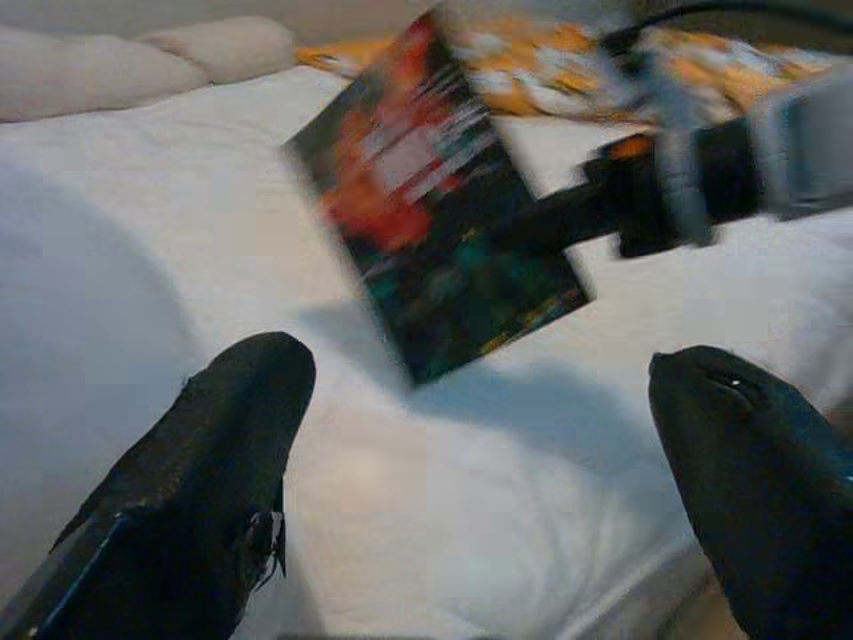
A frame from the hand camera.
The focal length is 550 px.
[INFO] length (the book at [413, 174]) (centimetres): 19.3
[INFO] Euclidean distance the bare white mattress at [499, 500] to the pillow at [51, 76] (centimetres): 106.1
